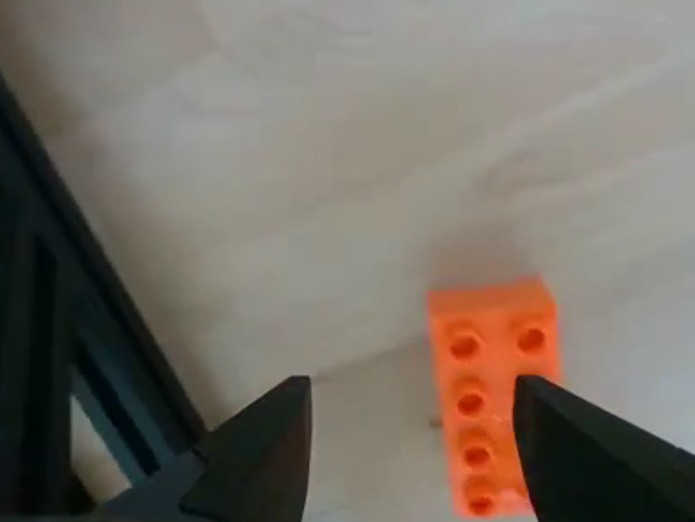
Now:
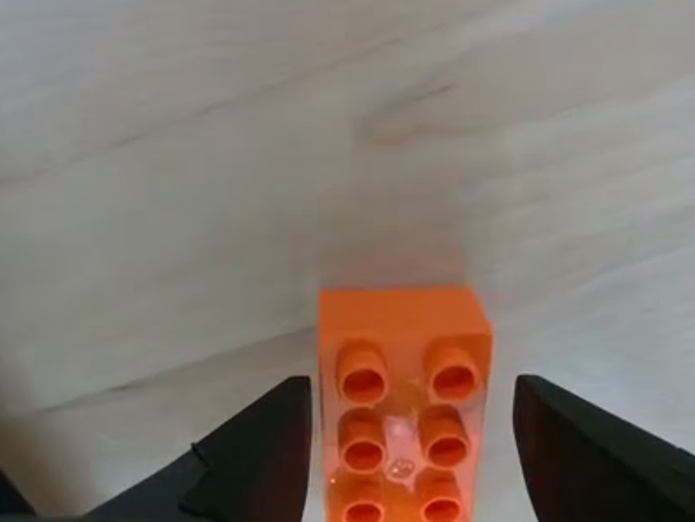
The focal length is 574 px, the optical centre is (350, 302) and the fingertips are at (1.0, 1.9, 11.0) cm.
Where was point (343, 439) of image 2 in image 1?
[456, 392]
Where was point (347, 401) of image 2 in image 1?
[455, 363]
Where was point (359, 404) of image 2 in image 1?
[464, 365]
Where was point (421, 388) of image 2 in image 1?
[509, 348]
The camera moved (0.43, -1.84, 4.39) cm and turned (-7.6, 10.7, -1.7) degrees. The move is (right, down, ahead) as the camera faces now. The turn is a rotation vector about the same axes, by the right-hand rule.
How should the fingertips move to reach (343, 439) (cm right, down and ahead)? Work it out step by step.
Same point in image 1: (456, 392)
Lens distortion: small
With the camera's turn undone = (456, 392) rotated by (7.6, -10.7, 1.7) degrees = (345, 316)
Shift in y = 316 - 439 = -123 px
Pixels from centre = 316 - 302 = 14 px
Depth = (focal length × move down - pixels from centre × move ahead) / shift = (574 × (-1.84) - 14 × 4.39) / (-123) = (-1056.16 - 61.46) / (-123) = -1117.62 / (-123) = 9.1 cm
Right of the camera = (x - centre x) × depth / focal length = (343 - 350) × 9.1 / 574 = -0.1 cm
Down from the camera = (y - centre y) × depth / focal length = (439 - 302) × 9.1 / 574 = 2.2 cm
Offset = (right, down, depth) - fingertips = (-0.1, 2.2, 9.1) - (1.0, 1.9, 11.0) = (-1.1, 0.3, -1.9) cm
Between the fingers? yes
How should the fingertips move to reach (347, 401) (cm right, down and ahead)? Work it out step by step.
Same point in image 1: (455, 363)
Lens distortion: small
With the camera's turn undone = (455, 363) rotated by (7.6, -10.7, 1.7) degrees = (346, 288)
Shift in y = 288 - 401 = -113 px
Pixels from centre = 288 - 302 = -14 px
Depth = (focal length × move down - pixels from centre × move ahead) / shift = (574 × (-1.84) - (-14) × 4.39) / (-113) = (-1056.16 - (-61.46)) / (-113) = -994.7 / (-113) = 8.8 cm
Right of the camera = (x - centre x) × depth / focal length = (347 - 350) × 8.8 / 574 = 0.0 cm
Down from the camera = (y - centre y) × depth / focal length = (401 - 302) × 8.8 / 574 = 1.5 cm
Offset = (right, down, depth) - fingertips = (0.0, 1.5, 8.8) - (1.0, 1.9, 11.0) = (-1.0, -0.4, -2.2) cm
Between the fingers? maybe
